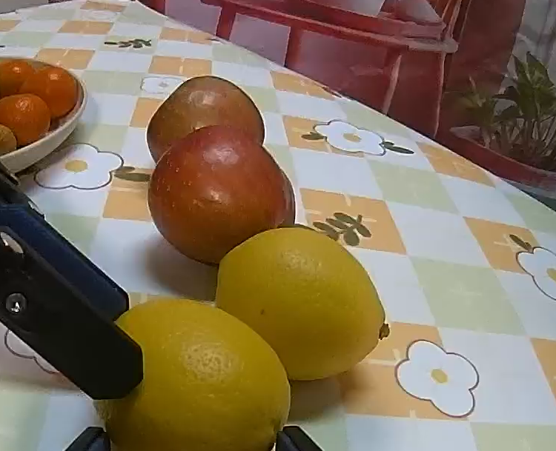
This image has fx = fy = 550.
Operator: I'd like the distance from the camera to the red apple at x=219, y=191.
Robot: 22.7 cm
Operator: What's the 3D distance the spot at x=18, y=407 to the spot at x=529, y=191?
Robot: 115.5 cm
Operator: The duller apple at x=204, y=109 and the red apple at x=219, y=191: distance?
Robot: 7.7 cm
